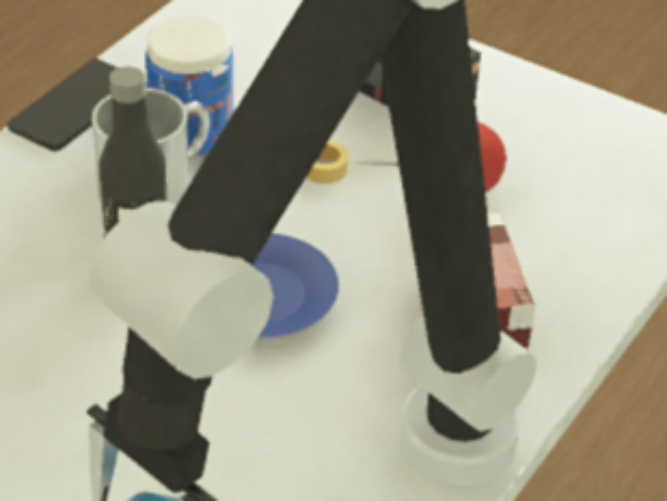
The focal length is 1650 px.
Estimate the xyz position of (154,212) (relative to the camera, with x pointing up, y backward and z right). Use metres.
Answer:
(0.023, -0.986, -0.108)

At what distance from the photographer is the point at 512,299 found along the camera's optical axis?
4.723 feet

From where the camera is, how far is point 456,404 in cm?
131.5

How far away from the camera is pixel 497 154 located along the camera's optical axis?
1613mm

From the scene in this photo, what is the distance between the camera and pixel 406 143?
110.3 centimetres

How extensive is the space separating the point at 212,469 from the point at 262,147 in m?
0.49

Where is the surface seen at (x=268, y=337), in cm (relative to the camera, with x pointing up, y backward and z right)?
(-7.9, -149.5, -5.9)

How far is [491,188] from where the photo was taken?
1.63m

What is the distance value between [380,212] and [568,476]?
107.2 cm

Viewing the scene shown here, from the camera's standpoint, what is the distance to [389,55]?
3.418ft

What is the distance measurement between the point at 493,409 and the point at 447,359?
0.06 m

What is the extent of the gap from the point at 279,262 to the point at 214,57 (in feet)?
0.72

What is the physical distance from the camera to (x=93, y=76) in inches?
69.55

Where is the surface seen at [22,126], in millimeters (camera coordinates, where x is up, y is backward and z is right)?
(129, -1699, -323)

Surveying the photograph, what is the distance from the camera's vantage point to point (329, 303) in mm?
1509

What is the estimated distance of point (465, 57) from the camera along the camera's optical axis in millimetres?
1052
